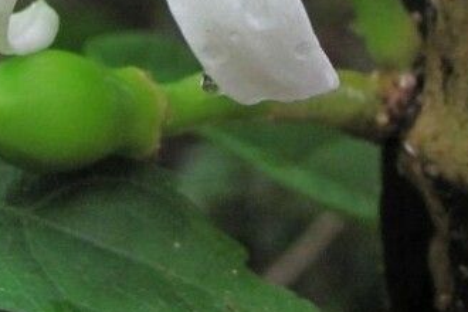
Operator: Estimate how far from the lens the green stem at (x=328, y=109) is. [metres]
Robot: 0.124 metres
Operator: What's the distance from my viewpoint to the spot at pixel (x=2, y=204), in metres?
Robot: 0.116 metres
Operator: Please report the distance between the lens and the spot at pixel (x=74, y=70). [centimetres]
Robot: 11.4 centimetres
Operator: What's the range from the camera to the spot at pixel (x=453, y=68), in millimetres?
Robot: 120 millimetres
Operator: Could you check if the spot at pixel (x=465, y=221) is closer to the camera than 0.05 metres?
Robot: no
